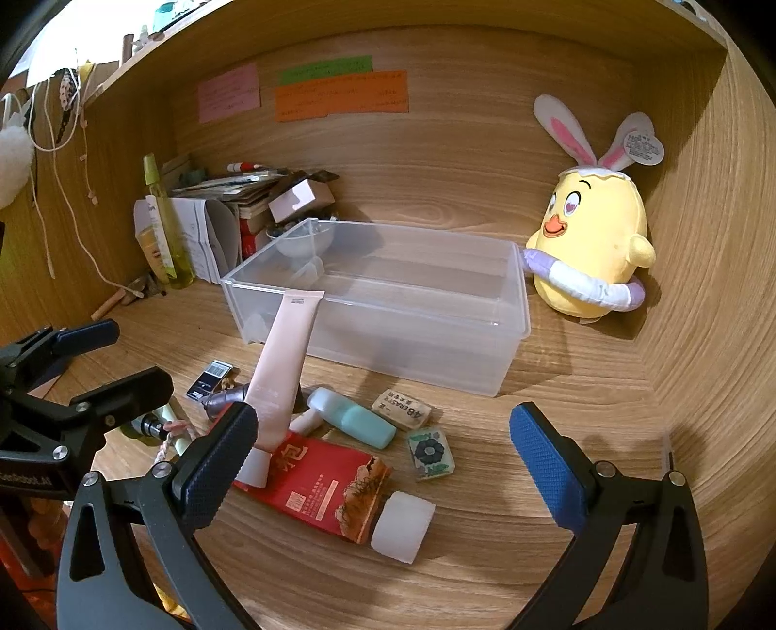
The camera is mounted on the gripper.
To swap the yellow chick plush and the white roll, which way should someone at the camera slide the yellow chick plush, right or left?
left
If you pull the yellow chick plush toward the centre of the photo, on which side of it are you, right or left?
left
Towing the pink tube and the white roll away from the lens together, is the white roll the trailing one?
yes
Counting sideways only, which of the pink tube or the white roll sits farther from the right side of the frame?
the pink tube
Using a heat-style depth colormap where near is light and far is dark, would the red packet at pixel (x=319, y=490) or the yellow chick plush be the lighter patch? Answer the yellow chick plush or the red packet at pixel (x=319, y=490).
the red packet
